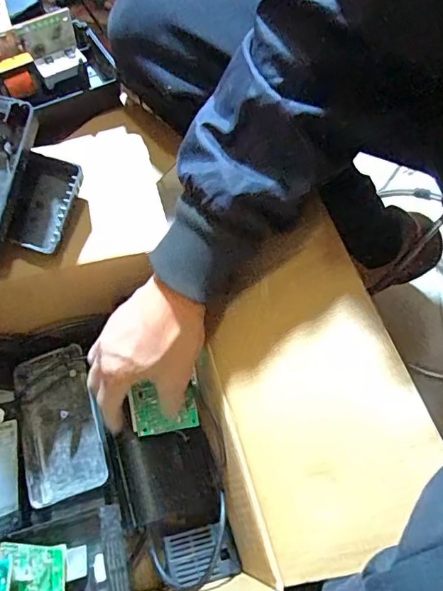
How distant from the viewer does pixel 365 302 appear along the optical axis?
0.380m

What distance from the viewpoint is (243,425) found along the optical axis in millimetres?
408

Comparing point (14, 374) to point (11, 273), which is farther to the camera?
point (14, 374)

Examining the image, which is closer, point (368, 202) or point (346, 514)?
point (346, 514)

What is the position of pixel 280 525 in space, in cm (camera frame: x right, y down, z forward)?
(4.0, 16.3, 38.0)

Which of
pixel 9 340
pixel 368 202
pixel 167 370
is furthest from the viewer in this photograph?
pixel 368 202

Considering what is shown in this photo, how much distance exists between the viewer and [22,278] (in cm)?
43.9

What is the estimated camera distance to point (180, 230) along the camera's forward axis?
37.1 centimetres

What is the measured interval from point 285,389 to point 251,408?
1.30 inches

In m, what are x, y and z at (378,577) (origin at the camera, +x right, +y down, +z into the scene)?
(0.075, 0.137, 0.269)

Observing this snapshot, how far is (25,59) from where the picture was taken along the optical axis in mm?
476

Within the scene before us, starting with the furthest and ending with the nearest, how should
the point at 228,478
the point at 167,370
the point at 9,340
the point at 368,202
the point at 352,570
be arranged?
the point at 368,202
the point at 9,340
the point at 228,478
the point at 167,370
the point at 352,570

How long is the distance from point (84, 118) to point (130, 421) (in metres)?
0.340

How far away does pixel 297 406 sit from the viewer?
386 mm

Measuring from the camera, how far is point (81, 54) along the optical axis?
51.8 centimetres

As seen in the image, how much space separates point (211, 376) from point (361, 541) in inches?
6.22

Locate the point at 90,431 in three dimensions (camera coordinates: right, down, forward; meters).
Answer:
(-0.142, 0.143, 0.523)

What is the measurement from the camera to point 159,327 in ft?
1.265

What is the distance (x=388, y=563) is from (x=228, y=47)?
400 mm

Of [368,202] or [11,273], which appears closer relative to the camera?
[11,273]

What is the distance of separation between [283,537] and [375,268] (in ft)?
1.307

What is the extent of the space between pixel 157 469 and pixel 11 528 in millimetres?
156

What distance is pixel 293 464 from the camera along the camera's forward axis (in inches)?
15.04
